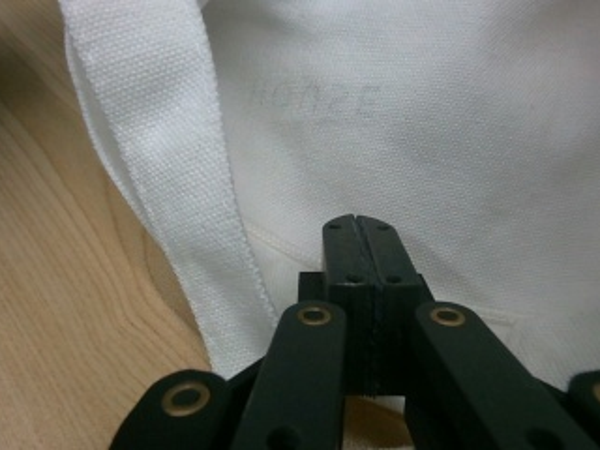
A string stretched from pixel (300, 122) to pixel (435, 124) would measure 42mm.
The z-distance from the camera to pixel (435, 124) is 116mm.
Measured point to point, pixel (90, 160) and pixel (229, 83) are 57mm apart.
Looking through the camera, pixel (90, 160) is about 150mm away.
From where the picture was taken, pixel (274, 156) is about 134mm away.
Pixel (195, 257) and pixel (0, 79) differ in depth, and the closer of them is pixel (195, 257).
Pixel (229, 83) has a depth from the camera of 144mm.
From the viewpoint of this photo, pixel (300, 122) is 131mm away.
